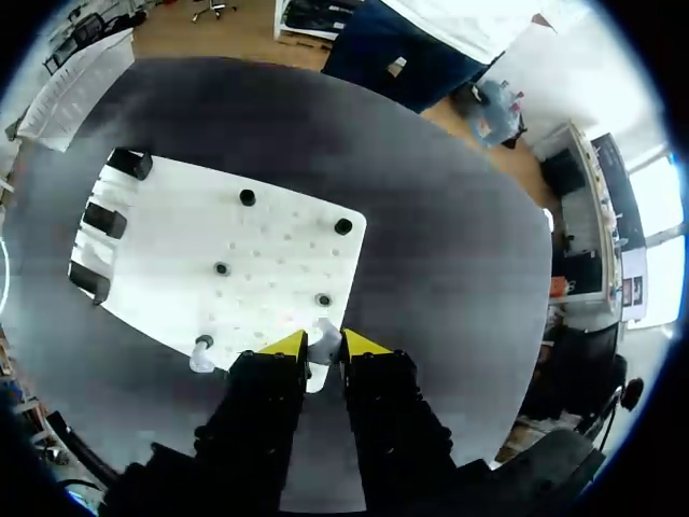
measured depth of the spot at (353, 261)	187mm
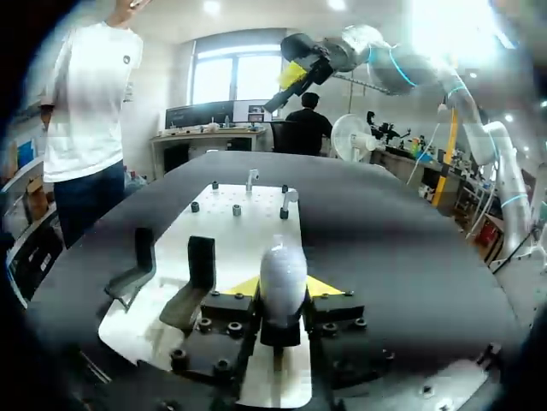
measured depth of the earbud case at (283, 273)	73mm
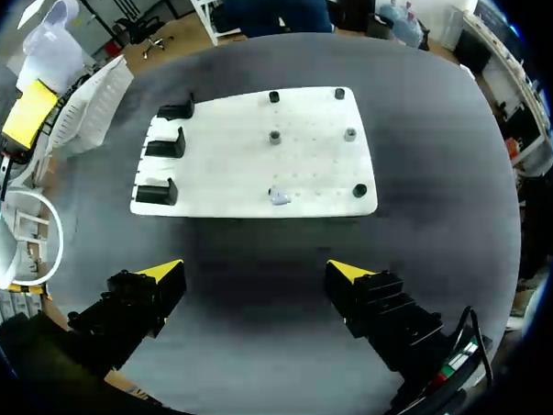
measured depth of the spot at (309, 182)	186mm
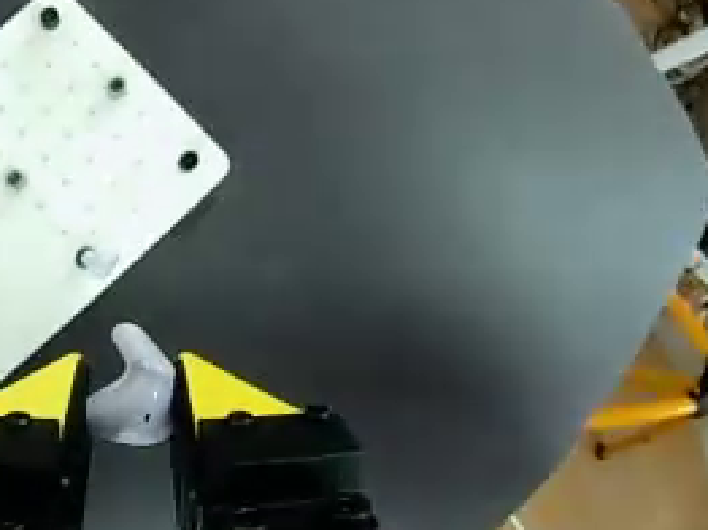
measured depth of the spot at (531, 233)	409mm
